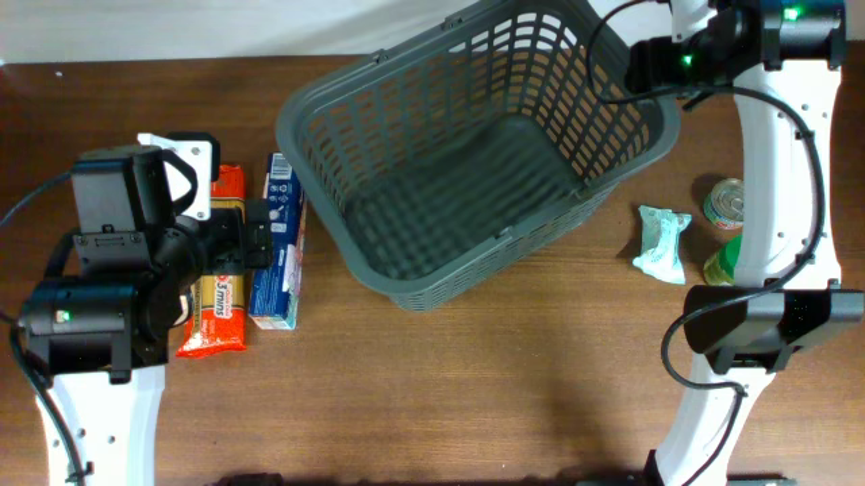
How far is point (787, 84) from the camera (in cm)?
47.8
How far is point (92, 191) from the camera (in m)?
0.42
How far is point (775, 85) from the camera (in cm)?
47.8
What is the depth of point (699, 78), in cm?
61.5
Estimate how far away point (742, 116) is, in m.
0.52
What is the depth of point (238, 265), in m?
0.57
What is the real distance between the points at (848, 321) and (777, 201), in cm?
10.6
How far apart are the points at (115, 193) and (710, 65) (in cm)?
52.2
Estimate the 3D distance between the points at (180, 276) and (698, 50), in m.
0.51
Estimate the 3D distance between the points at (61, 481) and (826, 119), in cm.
59.4
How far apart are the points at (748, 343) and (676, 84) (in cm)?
29.2
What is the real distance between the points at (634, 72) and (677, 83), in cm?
4.8
